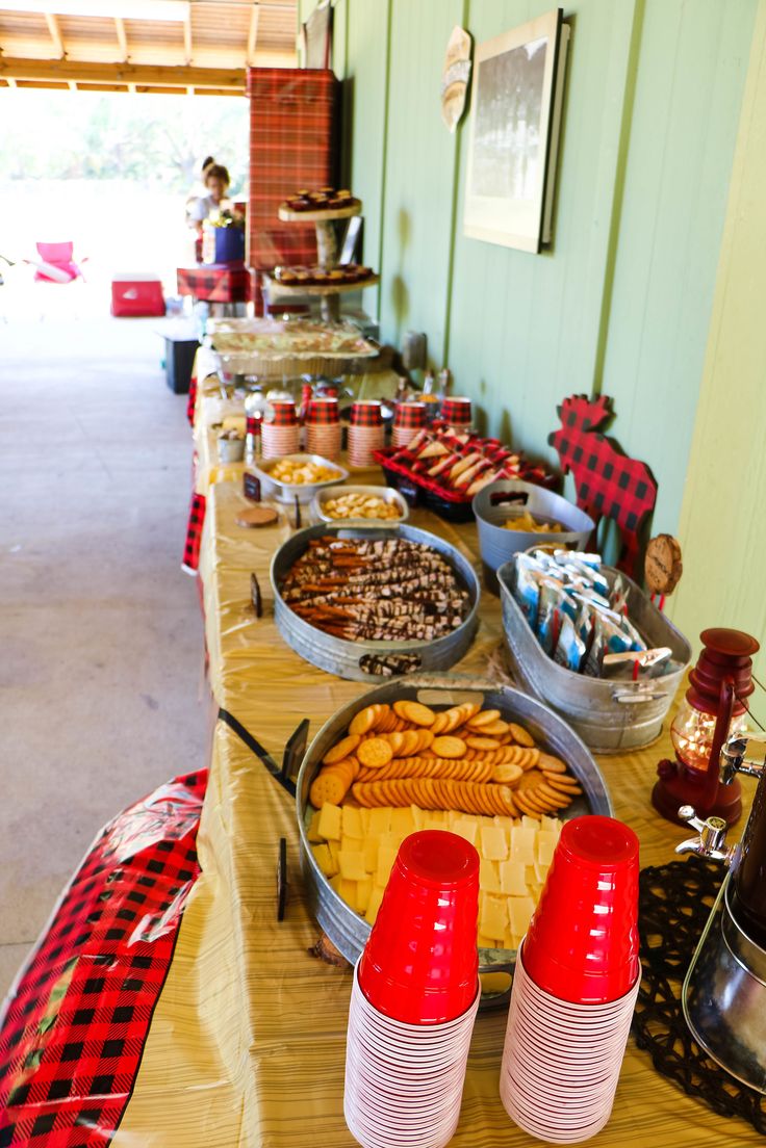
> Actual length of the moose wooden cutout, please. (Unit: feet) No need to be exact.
About 1 ft.
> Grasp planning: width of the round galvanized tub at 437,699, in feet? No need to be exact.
About 1 ft.
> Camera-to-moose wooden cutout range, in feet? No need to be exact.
About 6 ft.
